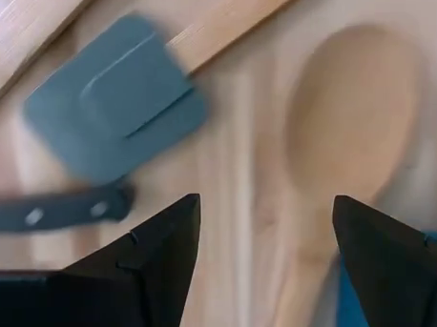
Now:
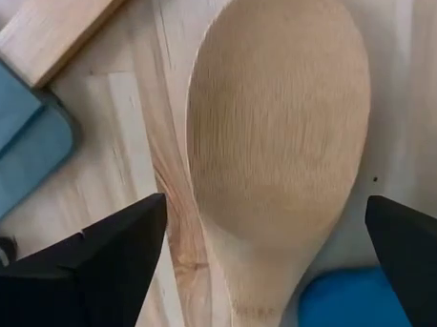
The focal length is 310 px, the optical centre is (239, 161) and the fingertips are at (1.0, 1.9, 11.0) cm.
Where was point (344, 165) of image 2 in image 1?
[390, 153]
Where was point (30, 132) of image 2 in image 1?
[176, 106]
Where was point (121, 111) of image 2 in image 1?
[238, 101]
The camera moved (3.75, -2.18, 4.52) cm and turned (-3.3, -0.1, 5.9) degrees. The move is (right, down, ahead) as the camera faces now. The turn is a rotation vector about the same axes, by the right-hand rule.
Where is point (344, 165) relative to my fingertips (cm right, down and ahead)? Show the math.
Same point in image 1: (390, 153)
Lens distortion: small
Corrected for the turn = (390, 153) rotated by (3.3, 0.1, -5.9) degrees = (389, 119)
Disparity in y = 119 - 165 = -46 px
Pixels from centre = 119 - 161 = -42 px
Depth = (focal length * move down - pixels from centre * move ahead) / disparity = (310 * (-2.18) - (-42) * 4.52) / (-46) = (-675.8 - (-189.84)) / (-46) = -485.96 / (-46) = 10.6 cm
Right of the camera = (x - centre x) * depth / focal length = (344 - 239) * 10.6 / 310 = 3.6 cm
Down from the camera = (y - centre y) * depth / focal length = (165 - 161) * 10.6 / 310 = 0.1 cm
Offset = (right, down, depth) - fingertips = (3.6, 0.1, 10.6) - (1.0, 1.9, 11.0) = (2.6, -1.8, -0.4) cm
Is that point where the fingertips would close? maybe
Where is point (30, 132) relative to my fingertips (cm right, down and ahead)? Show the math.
Same point in image 1: (176, 106)
Lens distortion: small
Corrected for the turn = (176, 106) rotated by (3.3, 0.1, -5.9) degrees = (170, 94)
Disparity in x = 170 - 30 = 140 px
Pixels from centre = 170 - 239 = -69 px
Depth = (focal length * move right - pixels from centre * move ahead) / disparity = (310 * 3.75 - (-69) * 4.52) / 140 = (1162.5 - (-311.88)) / 140 = 1474.38 / 140 = 10.5 cm
Right of the camera = (x - centre x) * depth / focal length = (30 - 239) * 10.5 / 310 = -7.1 cm
Down from the camera = (y - centre y) * depth / focal length = (132 - 161) * 10.5 / 310 = -1.0 cm
Offset = (right, down, depth) - fingertips = (-7.1, -1.0, 10.5) - (1.0, 1.9, 11.0) = (-8.1, -2.9, -0.5) cm
Is that point where the fingertips would close? no
